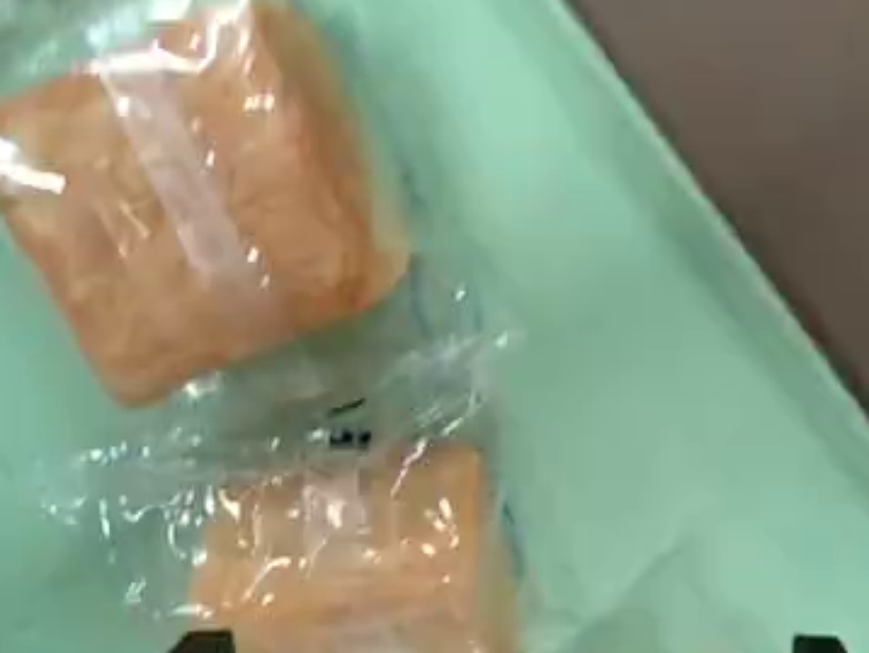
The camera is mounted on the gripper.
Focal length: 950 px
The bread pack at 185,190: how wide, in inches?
Approximately 3.0 in.
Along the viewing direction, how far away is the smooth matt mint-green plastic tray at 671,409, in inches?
Approximately 10.6 in.
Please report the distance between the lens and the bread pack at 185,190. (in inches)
Approximately 7.9 in.
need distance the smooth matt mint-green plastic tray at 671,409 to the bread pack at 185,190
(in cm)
Approximately 14.0 cm.
